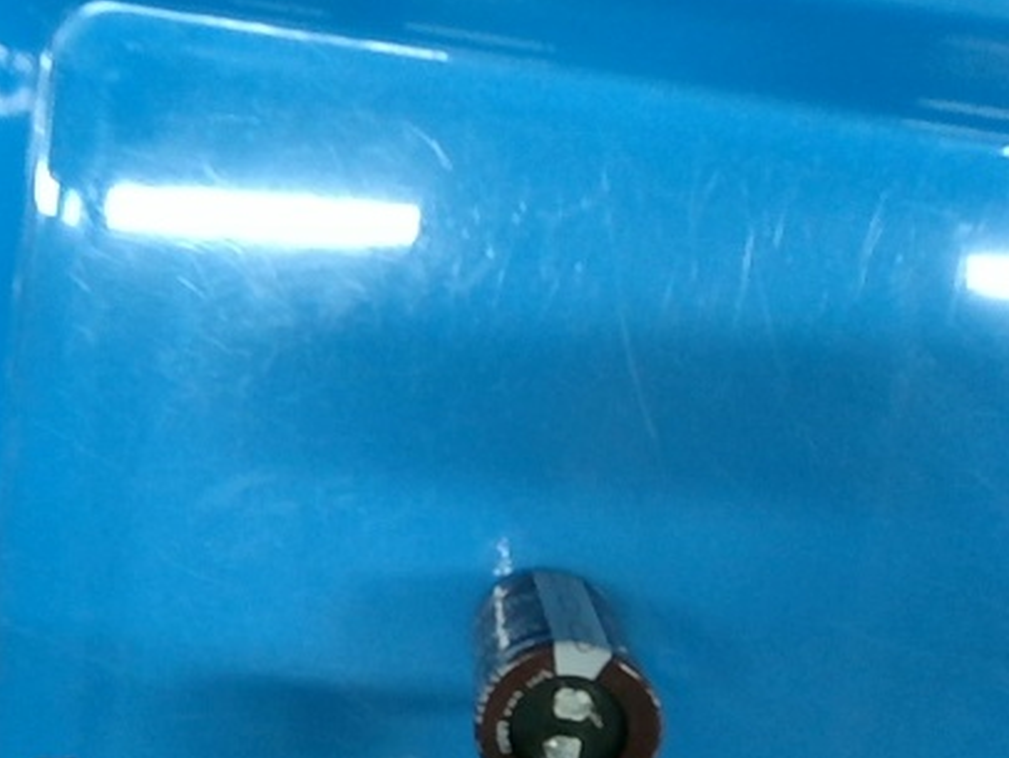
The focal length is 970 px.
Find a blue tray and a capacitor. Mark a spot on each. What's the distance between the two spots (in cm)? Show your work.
Blue tray: pixel (336, 244), depth ≈ 18.7 cm
Capacitor: pixel (567, 707), depth ≈ 16.0 cm
Difference in the image plane ≈ 9.2 cm
Depth difference = 18.7 − 16.0 = 2.7 cm
Total distance = √(difference in the image plane² + depth difference²) = √(9.2² + 2.7²) = 9.6 cm
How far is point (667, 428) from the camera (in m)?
0.189
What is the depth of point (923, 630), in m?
0.191
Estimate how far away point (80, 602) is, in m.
0.204
